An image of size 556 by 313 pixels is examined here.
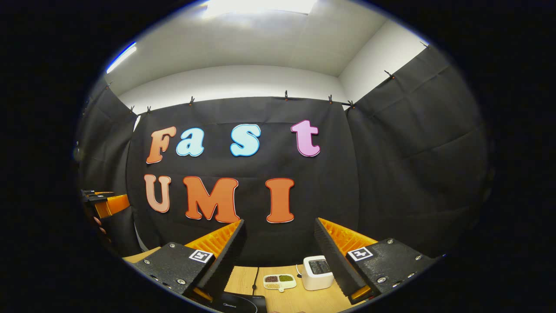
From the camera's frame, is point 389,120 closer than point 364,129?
Yes

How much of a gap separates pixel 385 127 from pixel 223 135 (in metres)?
1.30

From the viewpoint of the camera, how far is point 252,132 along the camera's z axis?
3.505ft

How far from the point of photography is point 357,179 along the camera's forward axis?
1.06 metres

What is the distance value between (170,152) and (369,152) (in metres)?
1.70

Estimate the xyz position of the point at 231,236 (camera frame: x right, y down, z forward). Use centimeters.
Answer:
(-4.7, 8.6, 11.3)

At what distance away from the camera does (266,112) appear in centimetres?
116.0

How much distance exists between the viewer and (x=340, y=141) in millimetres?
1153

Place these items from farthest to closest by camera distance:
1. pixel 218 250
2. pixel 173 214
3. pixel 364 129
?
pixel 364 129, pixel 173 214, pixel 218 250

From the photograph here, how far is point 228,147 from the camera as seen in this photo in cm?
100.2

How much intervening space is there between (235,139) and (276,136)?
1.051 feet

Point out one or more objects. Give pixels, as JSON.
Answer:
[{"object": "toaster", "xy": [317, 272]}]

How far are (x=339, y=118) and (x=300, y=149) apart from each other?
0.60m

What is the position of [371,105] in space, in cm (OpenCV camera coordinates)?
(84.0, -55.3, 96.5)

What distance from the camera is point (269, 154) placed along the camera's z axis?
1010mm

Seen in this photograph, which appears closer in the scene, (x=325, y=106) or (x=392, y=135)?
(x=392, y=135)

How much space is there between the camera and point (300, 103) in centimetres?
124.8

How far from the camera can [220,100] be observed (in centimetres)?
117.1
